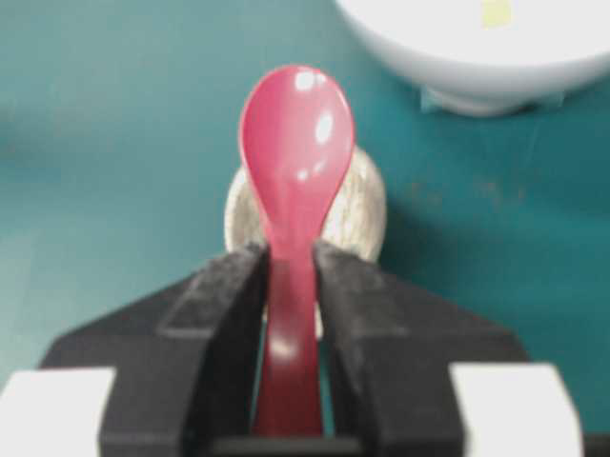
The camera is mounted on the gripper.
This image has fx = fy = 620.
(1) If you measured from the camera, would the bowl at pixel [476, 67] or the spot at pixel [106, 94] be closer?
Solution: the bowl at pixel [476, 67]
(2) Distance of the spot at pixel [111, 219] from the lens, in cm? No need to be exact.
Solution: 28 cm
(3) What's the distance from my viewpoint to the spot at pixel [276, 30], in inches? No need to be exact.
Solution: 13 in
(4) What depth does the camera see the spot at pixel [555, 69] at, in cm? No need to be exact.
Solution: 22 cm
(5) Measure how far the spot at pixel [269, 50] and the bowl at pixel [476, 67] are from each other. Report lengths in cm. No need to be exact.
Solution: 13 cm
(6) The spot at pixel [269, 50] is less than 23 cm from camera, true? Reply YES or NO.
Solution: NO
